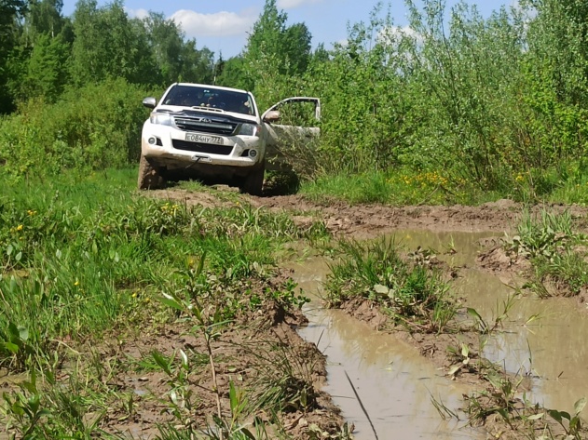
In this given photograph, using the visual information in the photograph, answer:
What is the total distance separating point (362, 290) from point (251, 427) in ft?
8.39

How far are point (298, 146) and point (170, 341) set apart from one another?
32.6 ft

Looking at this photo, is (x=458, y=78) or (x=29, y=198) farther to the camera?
(x=458, y=78)

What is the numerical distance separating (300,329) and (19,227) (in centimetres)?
292

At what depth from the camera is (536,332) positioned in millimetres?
5141

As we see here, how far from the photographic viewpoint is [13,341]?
218 cm

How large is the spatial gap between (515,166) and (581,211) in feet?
8.74

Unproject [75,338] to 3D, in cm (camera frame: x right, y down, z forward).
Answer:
(-129, 70, 471)

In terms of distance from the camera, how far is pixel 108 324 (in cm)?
492

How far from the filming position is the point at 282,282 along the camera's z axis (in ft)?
20.7

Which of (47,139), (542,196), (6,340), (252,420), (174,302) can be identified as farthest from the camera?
(47,139)

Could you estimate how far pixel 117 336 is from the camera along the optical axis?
477 centimetres

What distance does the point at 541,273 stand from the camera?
6359 mm

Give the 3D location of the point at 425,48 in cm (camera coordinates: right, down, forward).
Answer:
(185, -242, 1145)

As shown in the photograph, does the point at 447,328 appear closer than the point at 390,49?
Yes

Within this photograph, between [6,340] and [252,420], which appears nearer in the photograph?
[252,420]

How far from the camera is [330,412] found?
3666 mm

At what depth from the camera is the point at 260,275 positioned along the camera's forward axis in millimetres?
6042

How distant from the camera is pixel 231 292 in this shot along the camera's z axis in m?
5.37

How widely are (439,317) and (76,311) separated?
7.53ft

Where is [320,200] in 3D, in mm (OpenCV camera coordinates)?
(383, -288, 11903)

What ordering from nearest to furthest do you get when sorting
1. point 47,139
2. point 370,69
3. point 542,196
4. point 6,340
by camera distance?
point 6,340 < point 542,196 < point 370,69 < point 47,139

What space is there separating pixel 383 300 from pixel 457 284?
1213 millimetres
